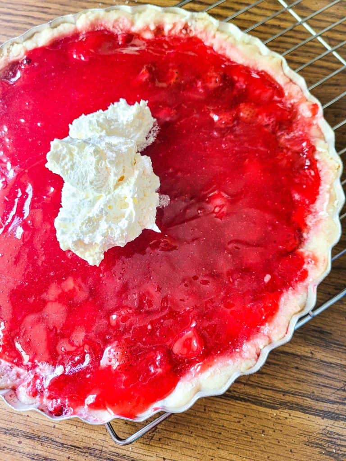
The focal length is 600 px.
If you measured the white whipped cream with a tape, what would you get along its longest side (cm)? 11.1
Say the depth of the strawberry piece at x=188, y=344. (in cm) 40.0
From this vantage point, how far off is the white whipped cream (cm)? 39.7
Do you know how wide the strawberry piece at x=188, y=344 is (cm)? 2.0
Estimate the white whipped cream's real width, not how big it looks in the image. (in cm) 7.5
